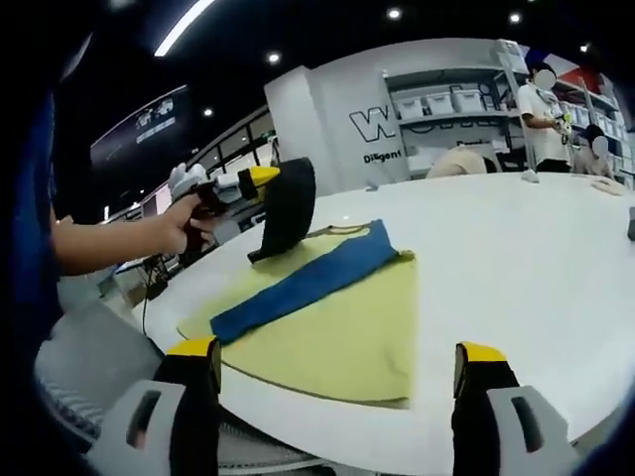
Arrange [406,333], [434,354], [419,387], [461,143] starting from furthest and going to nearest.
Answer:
[461,143] > [406,333] > [434,354] > [419,387]

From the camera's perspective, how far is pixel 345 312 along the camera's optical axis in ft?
0.795

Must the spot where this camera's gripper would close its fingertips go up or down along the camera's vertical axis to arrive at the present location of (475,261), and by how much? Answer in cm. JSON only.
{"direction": "up", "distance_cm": 3.6}

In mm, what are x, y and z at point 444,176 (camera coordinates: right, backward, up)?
(814, -1279, 518)

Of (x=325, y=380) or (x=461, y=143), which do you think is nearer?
(x=325, y=380)

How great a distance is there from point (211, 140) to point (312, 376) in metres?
5.058

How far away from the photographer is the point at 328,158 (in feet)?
8.408

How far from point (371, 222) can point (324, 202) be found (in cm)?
57.5

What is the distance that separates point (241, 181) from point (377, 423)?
354 millimetres

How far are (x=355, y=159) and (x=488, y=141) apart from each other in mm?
1890

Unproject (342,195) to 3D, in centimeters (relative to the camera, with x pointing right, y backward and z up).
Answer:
(7.1, -113.5, 29.0)

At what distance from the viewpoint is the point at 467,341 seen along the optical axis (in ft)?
0.487

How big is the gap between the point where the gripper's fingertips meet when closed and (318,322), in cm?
11.7

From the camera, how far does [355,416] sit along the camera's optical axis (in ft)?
0.399

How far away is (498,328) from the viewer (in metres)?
0.142

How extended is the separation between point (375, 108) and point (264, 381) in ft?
9.751

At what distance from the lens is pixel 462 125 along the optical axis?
192.3 cm

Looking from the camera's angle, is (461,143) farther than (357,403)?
Yes

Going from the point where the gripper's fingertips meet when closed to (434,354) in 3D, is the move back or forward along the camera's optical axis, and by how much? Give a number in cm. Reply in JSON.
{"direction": "forward", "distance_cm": 2.5}

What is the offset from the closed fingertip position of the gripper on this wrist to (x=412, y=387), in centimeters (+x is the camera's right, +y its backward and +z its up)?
(5.4, -0.3, -5.5)

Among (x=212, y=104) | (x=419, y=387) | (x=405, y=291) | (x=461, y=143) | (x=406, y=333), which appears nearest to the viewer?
(x=419, y=387)

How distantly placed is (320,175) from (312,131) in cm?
62.1

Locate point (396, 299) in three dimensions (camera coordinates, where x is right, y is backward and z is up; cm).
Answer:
(7.9, -23.6, -6.2)

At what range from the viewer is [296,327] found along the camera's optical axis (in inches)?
9.40

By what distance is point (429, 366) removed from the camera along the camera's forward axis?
143mm

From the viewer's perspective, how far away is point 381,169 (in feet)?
8.658

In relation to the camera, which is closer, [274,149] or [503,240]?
[503,240]
